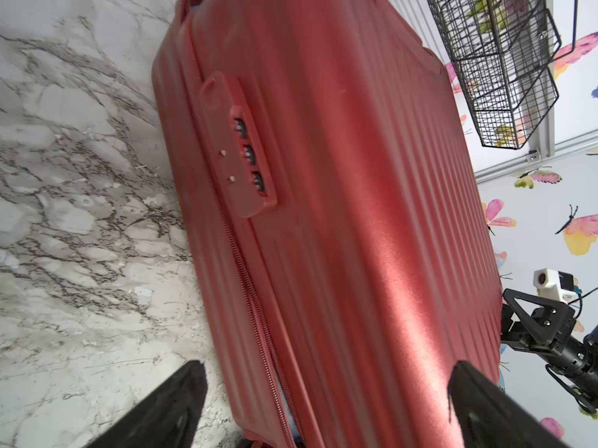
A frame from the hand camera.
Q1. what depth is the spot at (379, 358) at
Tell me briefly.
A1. The spot at (379, 358) sits 13.4 centimetres from the camera.

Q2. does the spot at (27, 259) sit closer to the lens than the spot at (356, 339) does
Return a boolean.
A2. False

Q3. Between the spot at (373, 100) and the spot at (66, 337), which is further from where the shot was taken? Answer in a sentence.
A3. Given the spot at (66, 337) and the spot at (373, 100), the farther one from the lens is the spot at (66, 337).

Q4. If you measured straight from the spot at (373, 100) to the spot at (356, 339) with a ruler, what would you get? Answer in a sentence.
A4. The Euclidean distance from the spot at (373, 100) to the spot at (356, 339) measures 12.8 centimetres.

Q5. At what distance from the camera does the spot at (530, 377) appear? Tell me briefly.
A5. The spot at (530, 377) is at a depth of 57.8 centimetres.

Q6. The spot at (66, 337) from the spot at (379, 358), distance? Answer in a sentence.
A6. Between the spot at (66, 337) and the spot at (379, 358), the distance is 24.0 centimetres.

